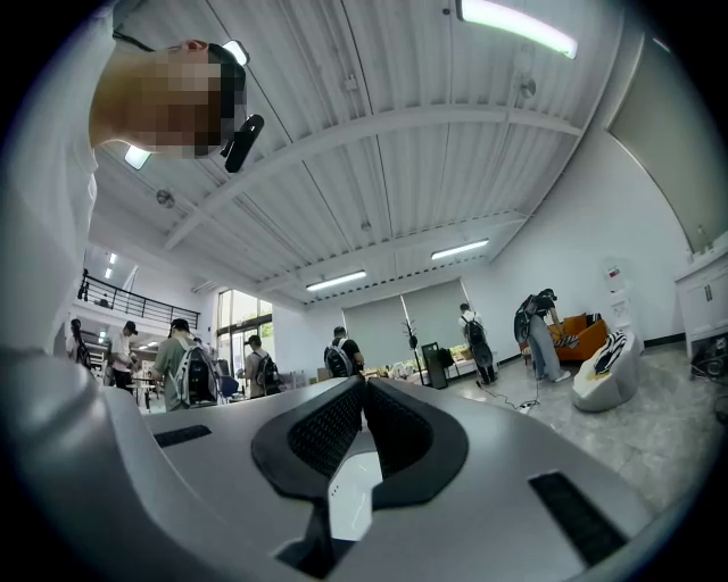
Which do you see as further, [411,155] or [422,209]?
[422,209]

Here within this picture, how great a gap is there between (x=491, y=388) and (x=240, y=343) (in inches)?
286.42

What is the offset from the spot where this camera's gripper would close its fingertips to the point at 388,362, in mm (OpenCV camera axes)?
(610, 1777, 4138)

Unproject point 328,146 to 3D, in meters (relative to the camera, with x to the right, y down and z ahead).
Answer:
(-0.295, -1.162, 1.107)

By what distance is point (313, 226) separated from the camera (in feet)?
7.324

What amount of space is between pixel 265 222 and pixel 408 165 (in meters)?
1.855

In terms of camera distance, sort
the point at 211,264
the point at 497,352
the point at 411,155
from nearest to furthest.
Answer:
the point at 411,155 → the point at 211,264 → the point at 497,352

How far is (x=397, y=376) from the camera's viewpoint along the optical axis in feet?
12.592

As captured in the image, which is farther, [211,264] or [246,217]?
[211,264]

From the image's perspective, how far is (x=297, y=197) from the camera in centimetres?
172.5

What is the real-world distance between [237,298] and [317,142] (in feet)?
21.807

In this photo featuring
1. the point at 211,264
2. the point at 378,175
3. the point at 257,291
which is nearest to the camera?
the point at 378,175

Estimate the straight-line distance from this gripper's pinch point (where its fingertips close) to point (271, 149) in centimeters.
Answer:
187.8

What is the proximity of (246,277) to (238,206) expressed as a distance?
172.5 centimetres

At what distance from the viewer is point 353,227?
2.415 metres

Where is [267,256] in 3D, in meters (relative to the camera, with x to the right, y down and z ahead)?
(-1.593, -0.581, 2.556)

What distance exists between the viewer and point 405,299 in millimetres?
4593

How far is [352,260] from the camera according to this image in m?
2.926

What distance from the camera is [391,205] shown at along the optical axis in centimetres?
213.5

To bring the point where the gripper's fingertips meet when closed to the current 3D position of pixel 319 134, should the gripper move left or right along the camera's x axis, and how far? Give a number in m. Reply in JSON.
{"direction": "left", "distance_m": 0.372}

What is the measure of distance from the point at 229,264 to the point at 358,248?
228.8 cm

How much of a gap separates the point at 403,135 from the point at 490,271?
14.413 feet

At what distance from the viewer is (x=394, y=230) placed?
8.661 feet

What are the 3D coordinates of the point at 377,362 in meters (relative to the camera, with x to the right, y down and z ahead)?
(0.310, 1.848, 4.301)

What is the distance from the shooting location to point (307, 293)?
14.072 feet

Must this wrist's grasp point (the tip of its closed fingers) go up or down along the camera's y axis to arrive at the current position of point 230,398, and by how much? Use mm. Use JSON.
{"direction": "down", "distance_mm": 1708}

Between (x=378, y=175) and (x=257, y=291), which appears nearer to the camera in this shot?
(x=378, y=175)
